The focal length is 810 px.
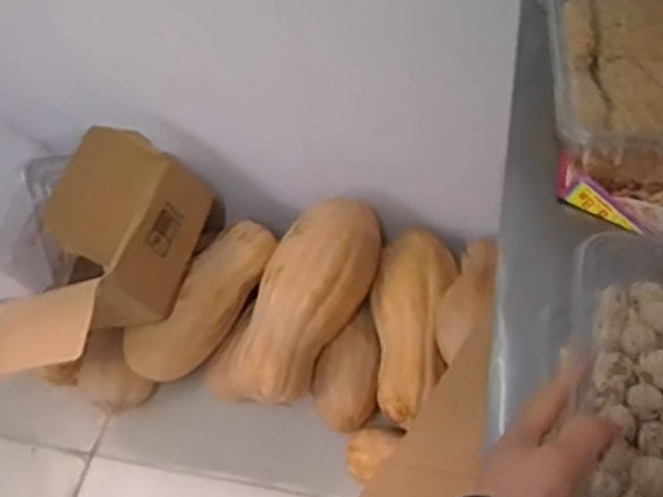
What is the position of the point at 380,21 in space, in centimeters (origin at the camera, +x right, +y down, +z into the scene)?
(7.8, -36.3, 128.2)

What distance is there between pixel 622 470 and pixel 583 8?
52.4 centimetres

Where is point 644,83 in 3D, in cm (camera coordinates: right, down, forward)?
(29.6, -15.7, 76.7)

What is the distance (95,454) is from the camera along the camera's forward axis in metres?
1.469

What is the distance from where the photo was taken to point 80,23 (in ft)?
4.305

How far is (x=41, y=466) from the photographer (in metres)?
1.471

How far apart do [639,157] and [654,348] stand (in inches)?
11.75

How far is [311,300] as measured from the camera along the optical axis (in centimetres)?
134.9

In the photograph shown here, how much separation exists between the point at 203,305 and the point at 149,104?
36.6 centimetres

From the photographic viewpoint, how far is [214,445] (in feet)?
4.842

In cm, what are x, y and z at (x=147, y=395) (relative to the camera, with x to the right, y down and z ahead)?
(-33.5, 26.4, 148.3)

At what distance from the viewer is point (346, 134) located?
1.436m

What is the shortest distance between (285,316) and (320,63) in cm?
42.7

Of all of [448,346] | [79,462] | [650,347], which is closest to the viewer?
[650,347]

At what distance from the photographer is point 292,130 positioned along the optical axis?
1.446 meters

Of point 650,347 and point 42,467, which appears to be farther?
point 42,467

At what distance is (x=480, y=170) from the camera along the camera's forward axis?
139.6 cm

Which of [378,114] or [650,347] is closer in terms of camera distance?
[650,347]

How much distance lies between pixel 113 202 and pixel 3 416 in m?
0.510

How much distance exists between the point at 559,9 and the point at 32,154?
36.07 inches

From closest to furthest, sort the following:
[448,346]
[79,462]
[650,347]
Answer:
[650,347] → [448,346] → [79,462]

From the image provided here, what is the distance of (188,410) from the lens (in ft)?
4.943
